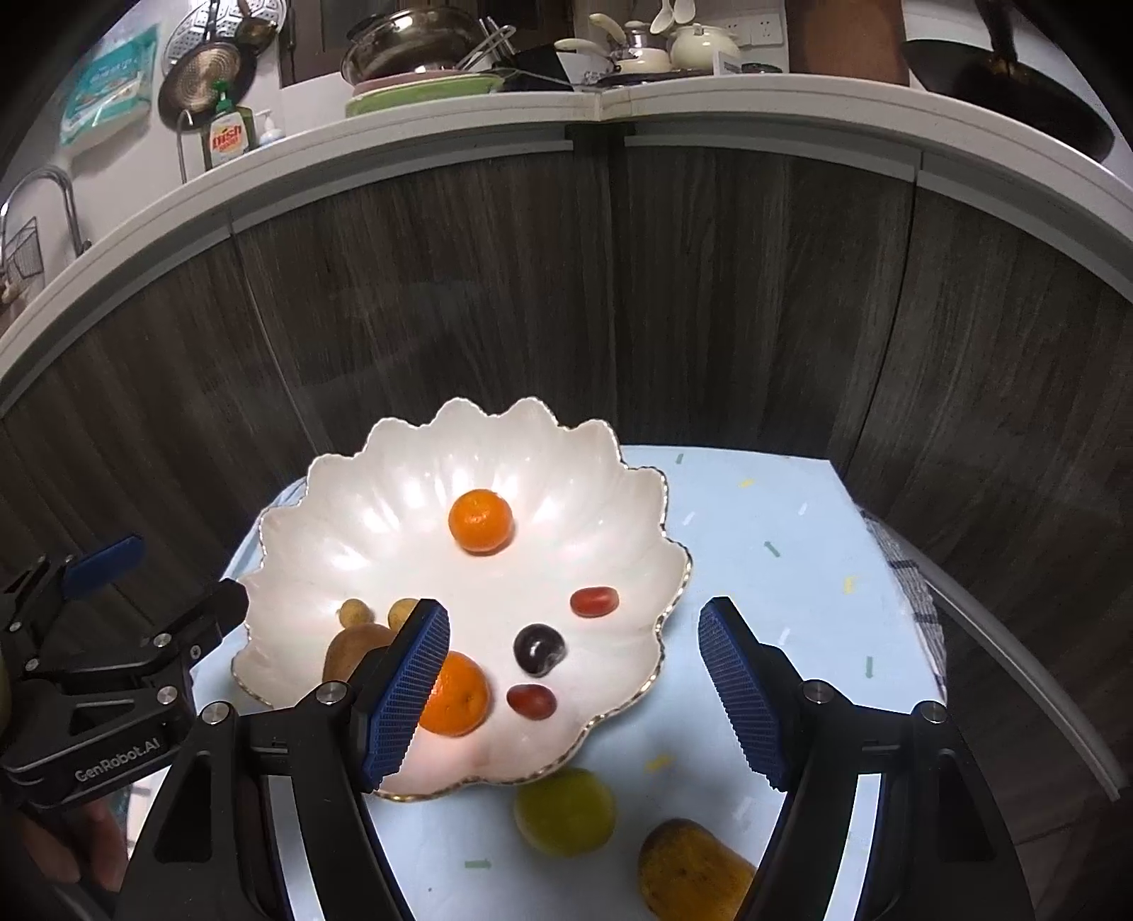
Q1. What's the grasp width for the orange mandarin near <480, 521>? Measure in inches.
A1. 1.8

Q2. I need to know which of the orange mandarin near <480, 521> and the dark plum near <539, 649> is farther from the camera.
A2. orange mandarin

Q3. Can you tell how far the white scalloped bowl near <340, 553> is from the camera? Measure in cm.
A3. 29.6

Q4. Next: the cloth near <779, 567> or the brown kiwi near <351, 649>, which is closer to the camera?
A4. brown kiwi

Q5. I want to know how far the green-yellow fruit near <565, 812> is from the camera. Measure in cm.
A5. 15.1

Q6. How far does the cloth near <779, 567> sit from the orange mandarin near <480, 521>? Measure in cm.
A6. 21.1

